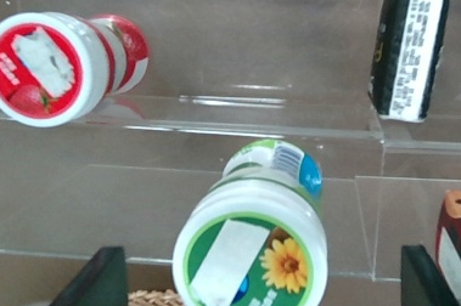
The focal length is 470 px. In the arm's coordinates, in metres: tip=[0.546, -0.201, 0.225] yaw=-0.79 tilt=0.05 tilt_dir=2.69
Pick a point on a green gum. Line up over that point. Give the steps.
Green gum: at (251, 271)
Where the gripper would land: (266, 246)
Gap right in the image ≈ -0.006 m
Gap up in the image ≈ -0.009 m
Image right, in the arm's axes = (cos(yaw), sin(yaw)) = (cos(-0.79), sin(-0.79)) = (0.704, -0.710)
Image up, in the arm's axes = (-sin(yaw), cos(yaw)) = (0.710, 0.704)
Move = gap right × image right + gap up × image up = -0.006 × (0.704, -0.710) + (-0.009) × (0.710, 0.704) = (-0.011, -0.002) m
Target = tip + move = (0.546, -0.201) + (-0.011, -0.002) = (0.535, -0.203) m
Distance to move = √((-0.011)² + (-0.002)²) = 0.011 m
Lined up already (within 0.02 m)? 0.011 < 0.02, so yes
